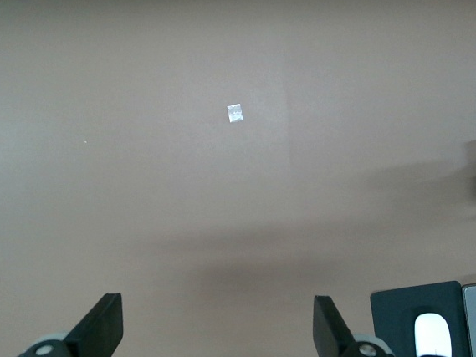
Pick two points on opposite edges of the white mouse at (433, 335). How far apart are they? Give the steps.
Actual size ~ 5.9 cm
Edges: (415, 335), (449, 335)
Size in the image = 449 - 415 = 34 px
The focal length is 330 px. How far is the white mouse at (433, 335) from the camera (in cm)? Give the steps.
Depth = focal length * actual size / size in the image = 330 * 5.9 / 34 = 57.3 cm
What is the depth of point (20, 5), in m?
0.58
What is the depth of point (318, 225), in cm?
58.3
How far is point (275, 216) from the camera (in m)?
0.58
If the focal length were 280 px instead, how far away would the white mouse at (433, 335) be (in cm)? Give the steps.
Depth = focal length * actual size / size in the image = 280 * 5.9 / 34 = 48.6 cm
